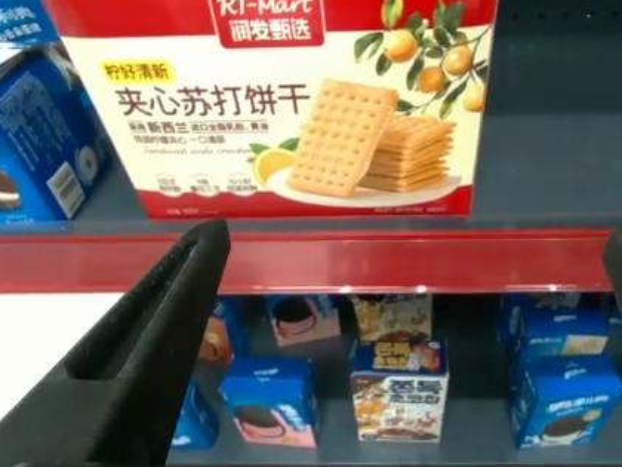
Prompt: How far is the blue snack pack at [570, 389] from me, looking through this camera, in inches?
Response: 21.1 inches

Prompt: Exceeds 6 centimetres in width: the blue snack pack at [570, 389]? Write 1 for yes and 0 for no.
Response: 1

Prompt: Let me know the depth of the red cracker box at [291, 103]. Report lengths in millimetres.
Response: 251 millimetres

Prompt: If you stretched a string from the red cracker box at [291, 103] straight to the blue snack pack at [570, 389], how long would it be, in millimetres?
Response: 443 millimetres

